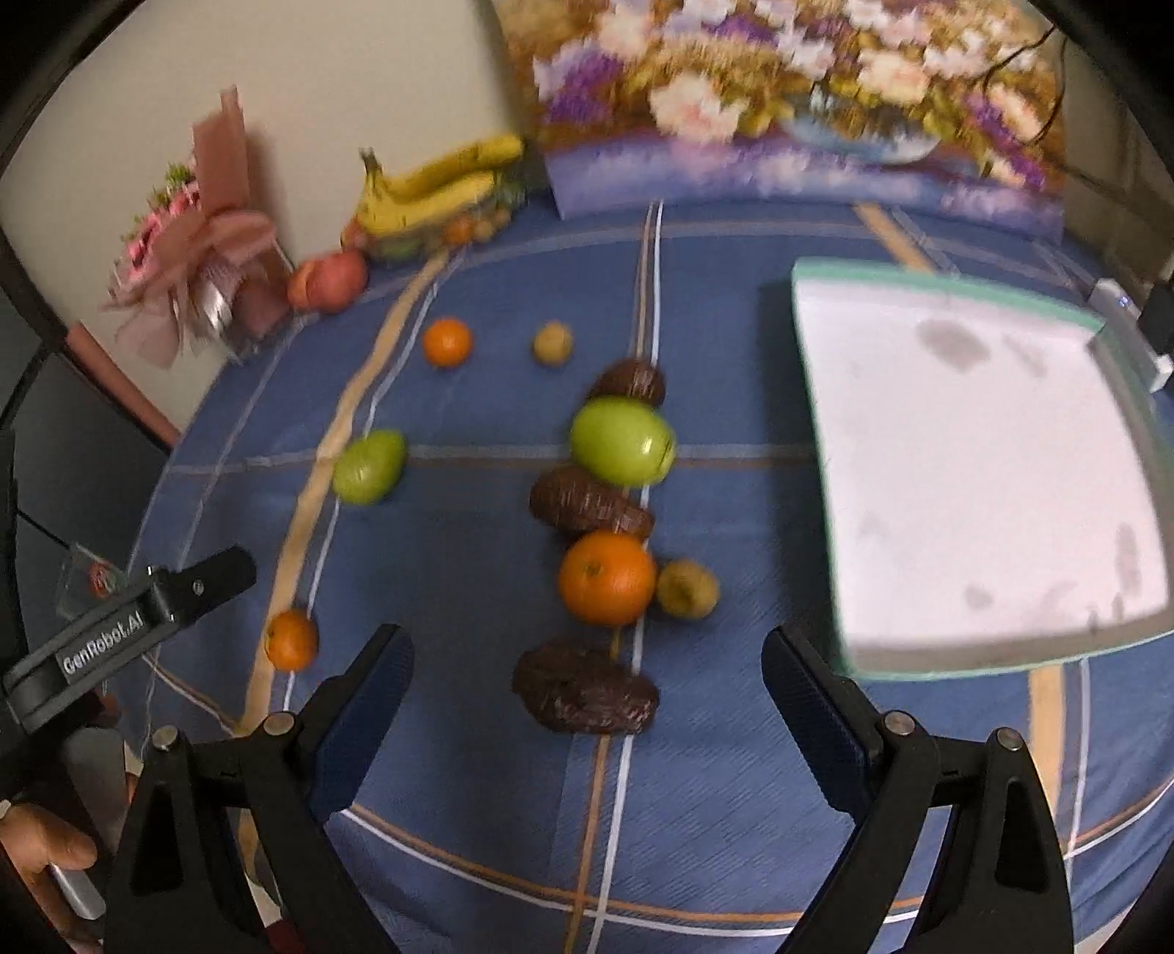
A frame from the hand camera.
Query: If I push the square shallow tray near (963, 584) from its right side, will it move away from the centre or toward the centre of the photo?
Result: toward the centre
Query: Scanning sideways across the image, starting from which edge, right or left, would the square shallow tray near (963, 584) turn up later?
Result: left
